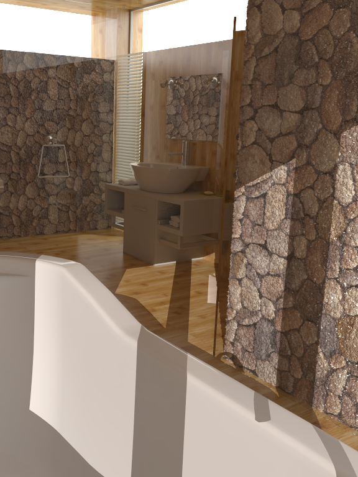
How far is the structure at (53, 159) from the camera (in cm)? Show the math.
Opposite edges: (50, 135), (50, 178)
True size ≈ 40.9 cm
Apparent size = 178 − 135 = 43 px
Focal length ≈ 550 px
Depth = focal length × true size ÷ apparent size = 550 × 40.9 ÷ 43 = 523.1 cm
